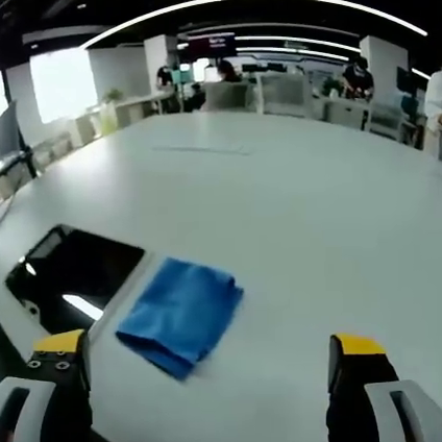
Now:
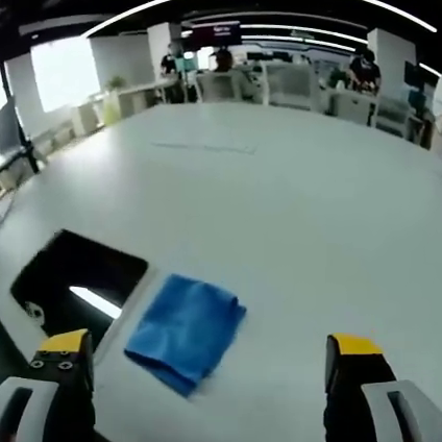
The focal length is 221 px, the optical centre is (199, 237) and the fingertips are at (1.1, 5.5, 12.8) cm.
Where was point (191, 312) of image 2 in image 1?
[187, 292]
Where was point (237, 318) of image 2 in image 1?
[234, 299]
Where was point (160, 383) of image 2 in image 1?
[153, 367]
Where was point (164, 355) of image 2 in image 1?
[158, 335]
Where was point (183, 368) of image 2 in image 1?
[179, 348]
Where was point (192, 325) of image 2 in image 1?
[189, 306]
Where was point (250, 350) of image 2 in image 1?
[249, 335]
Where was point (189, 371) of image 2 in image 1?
[185, 351]
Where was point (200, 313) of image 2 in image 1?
[197, 294]
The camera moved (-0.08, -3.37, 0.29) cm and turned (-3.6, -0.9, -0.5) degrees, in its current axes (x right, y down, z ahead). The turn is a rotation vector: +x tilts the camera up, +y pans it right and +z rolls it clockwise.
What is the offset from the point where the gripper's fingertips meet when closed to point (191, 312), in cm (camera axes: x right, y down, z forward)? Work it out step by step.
Match in image 1: (187, 292)
Lens distortion: small
Corrected for the turn = (187, 292) rotated by (3.6, 0.9, 0.5) degrees = (190, 277)
Shift in y = 277 - 312 = -35 px
Pixels from centre = 277 - 237 = 40 px
Depth = (focal length · move down - pixels from centre · move ahead) / shift = (221 · (-3.37) - 40 · 0.29) / (-35) = (-744.77 - 11.6) / (-35) = -756.37 / (-35) = 21.6 cm
Right of the camera ≈ -0.9 cm
Down from the camera ≈ 7.6 cm
From the fingertips = (right, down, depth) - fingertips = (-0.9, 7.6, 21.6) - (1.1, 5.5, 12.8) = (-2.0, 2.1, 8.8) cm
Would the fingertips close on that exact spot? no
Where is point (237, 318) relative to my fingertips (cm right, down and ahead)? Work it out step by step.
Match in image 1: (234, 299)
Lens distortion: too large to triangulate
Depth ≈ 21.0 cm
Right of the camera ≈ 3.7 cm
Down from the camera ≈ 8.2 cm
From the fingertips = (right, down, depth) - fingertips = (3.7, 8.2, 21.0) - (1.1, 5.5, 12.8) = (2.6, 2.7, 8.2) cm
Would the fingertips close on that exact spot? no
